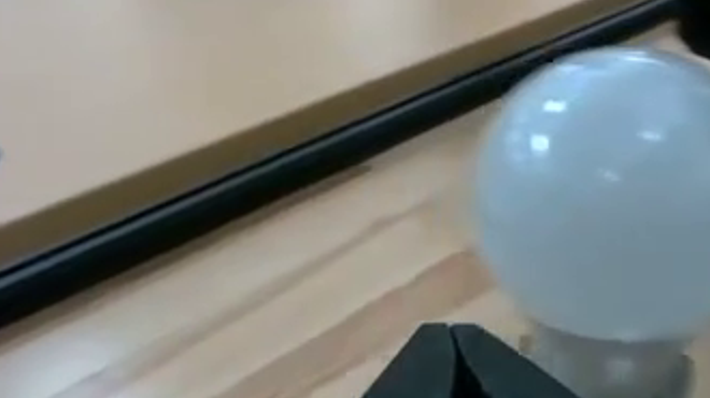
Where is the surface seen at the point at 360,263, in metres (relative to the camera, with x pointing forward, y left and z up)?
(0.333, -0.003, -0.031)

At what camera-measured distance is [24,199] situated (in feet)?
1.31

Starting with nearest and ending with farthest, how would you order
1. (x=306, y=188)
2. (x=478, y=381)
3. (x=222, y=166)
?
(x=478, y=381) < (x=306, y=188) < (x=222, y=166)

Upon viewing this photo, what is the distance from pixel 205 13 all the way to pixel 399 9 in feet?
0.61

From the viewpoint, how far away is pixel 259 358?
0.935 ft

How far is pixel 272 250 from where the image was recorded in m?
0.35

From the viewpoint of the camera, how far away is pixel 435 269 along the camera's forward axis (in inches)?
12.68

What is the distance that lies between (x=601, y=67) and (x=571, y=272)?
0.04 meters

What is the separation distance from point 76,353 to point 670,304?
25.7 centimetres

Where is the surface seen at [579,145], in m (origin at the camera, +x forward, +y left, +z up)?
(0.116, -0.038, 0.009)

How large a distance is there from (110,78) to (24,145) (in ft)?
0.35

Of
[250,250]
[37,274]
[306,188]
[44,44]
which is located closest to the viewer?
[37,274]

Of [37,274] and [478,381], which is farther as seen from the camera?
[37,274]

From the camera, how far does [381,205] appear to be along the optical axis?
14.71 inches

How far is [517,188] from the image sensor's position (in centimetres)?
12.0

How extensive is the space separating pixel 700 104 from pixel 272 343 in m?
0.21

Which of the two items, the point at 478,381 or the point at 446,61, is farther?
the point at 446,61

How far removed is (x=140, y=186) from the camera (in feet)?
1.36

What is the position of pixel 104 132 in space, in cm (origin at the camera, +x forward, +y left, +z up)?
(46.8, 16.4, 4.3)

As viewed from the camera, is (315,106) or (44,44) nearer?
(315,106)

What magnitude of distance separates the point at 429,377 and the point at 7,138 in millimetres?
459

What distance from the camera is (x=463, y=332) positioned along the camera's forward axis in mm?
102

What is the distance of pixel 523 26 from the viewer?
576 millimetres
